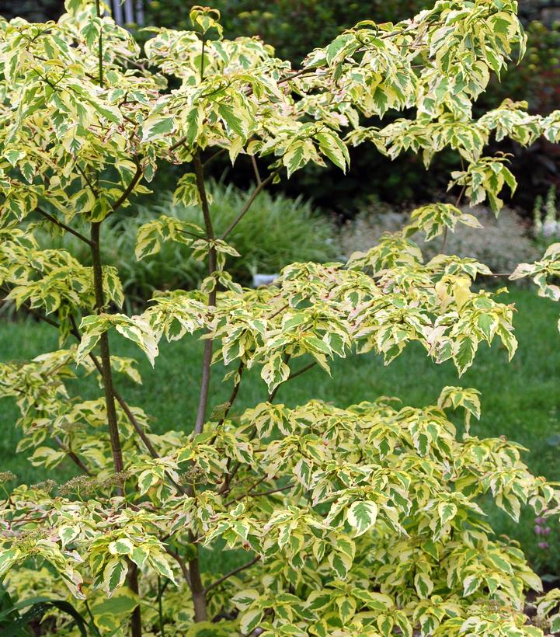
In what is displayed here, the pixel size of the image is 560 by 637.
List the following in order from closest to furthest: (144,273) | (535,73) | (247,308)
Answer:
(247,308) < (144,273) < (535,73)

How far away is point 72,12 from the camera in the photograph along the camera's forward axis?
279 centimetres

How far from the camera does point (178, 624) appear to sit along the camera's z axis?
3.11m

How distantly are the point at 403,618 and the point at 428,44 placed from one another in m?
1.55

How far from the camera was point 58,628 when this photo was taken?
3.14 m

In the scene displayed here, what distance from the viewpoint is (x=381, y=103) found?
2.41m

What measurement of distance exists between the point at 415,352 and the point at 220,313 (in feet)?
12.6

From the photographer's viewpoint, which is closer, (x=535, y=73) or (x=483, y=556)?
(x=483, y=556)

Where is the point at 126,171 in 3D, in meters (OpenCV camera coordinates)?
(-0.45, -0.43, 2.61)

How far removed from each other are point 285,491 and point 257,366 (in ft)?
5.44

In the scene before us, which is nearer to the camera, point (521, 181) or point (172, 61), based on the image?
point (172, 61)

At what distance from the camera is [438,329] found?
7.02 feet

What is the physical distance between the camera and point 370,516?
2.05 meters

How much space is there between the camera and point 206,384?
9.15 feet

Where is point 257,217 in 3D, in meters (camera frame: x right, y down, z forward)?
(-0.20, -0.90, 7.89)

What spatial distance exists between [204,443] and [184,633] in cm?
93

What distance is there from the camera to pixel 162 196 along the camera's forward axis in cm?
848

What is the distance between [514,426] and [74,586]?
3413 millimetres

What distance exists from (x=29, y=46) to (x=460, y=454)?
171 cm

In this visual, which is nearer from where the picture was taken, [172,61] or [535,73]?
[172,61]

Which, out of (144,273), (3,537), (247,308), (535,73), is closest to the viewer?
(3,537)

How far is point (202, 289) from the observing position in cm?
295

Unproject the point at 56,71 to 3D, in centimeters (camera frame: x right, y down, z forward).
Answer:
(-51, -57, 205)
